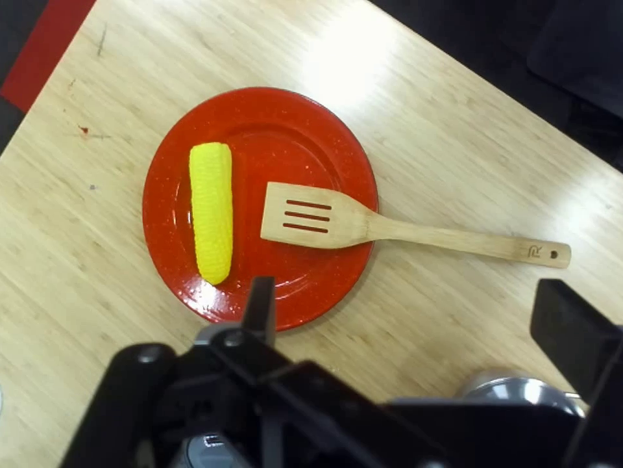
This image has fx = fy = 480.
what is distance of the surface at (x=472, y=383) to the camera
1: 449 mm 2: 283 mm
1: 449 mm

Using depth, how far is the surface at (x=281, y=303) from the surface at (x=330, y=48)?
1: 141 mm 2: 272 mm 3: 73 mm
2: 272 mm

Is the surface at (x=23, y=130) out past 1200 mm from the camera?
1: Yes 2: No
2: No

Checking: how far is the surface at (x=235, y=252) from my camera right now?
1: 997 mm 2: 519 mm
2: 519 mm

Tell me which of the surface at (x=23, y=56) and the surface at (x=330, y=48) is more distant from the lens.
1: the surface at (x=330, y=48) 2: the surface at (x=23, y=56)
2: the surface at (x=23, y=56)

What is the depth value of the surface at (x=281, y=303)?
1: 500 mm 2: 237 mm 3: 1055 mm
1: 500 mm

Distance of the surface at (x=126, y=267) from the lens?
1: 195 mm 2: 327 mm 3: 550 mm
3: 550 mm

